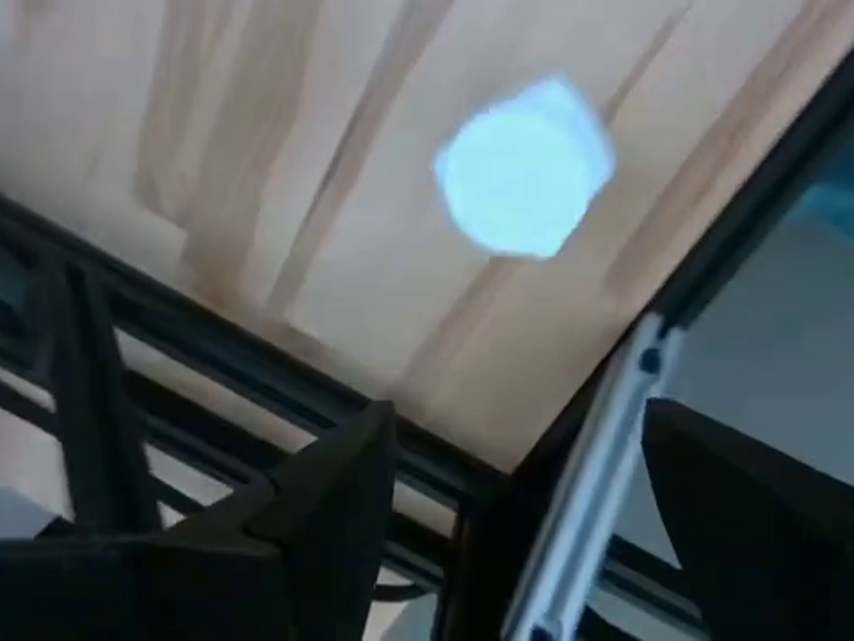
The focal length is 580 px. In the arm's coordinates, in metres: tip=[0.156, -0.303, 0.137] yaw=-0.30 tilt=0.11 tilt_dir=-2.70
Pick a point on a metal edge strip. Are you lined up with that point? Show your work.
Metal edge strip: pixel (604, 463)
Spot straight below the gripper: (520, 227)
Offset right in the image ≈ 0.039 m
Offset up in the image ≈ -0.095 m
Image right, in the arm's axes = (cos(yaw), sin(yaw)) = (cos(-0.30), sin(-0.30)) = (0.955, -0.296)
Image up, in the arm's axes = (-sin(yaw), cos(yaw)) = (0.296, 0.955)
Move = offset right × image right + offset up × image up = 0.039 × (0.955, -0.296) + (-0.095) × (0.296, 0.955) = (0.009, -0.102) m
Goal = tip + move = (0.156, -0.303) + (0.009, -0.102) = (0.165, -0.405) m
Length of the move = √(0.009² + (-0.102)²) = 0.102 m
Lined up (within 0.02 m)? 0.102 ≥ 0.02, so no
